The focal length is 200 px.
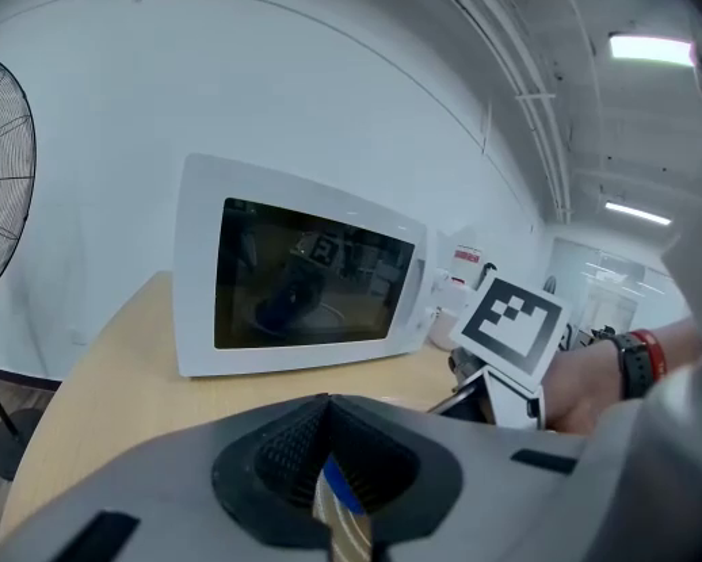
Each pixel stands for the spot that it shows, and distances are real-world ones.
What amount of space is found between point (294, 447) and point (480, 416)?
0.394ft

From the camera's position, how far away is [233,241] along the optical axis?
183 millimetres

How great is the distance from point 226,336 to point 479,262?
5.854 feet

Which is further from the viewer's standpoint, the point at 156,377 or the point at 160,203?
the point at 160,203

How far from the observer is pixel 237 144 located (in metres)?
0.695

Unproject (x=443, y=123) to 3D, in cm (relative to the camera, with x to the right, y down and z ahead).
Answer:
(72.6, -119.4, 130.4)

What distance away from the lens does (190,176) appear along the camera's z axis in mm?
141

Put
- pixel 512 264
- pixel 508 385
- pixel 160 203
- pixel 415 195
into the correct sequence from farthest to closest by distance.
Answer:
pixel 512 264, pixel 415 195, pixel 160 203, pixel 508 385

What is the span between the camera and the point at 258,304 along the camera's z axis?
0.216m

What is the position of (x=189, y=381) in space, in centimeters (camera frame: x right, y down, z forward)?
(-20.1, 12.6, 19.4)

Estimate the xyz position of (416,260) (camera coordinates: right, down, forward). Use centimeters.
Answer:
(10.8, -3.4, 33.1)

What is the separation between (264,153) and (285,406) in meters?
0.981

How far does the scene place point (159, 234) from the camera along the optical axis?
1.977 ft

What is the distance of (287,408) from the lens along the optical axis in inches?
3.24

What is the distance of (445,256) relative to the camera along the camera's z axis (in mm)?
364

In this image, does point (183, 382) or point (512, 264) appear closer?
point (183, 382)

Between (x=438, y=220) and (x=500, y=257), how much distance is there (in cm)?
153.0

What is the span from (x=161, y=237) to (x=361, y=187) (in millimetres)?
976

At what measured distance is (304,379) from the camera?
0.889ft

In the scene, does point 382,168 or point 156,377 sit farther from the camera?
point 382,168

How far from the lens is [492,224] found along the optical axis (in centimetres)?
200.3

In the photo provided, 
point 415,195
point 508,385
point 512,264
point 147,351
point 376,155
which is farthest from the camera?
point 512,264

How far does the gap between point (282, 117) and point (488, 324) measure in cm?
107.6
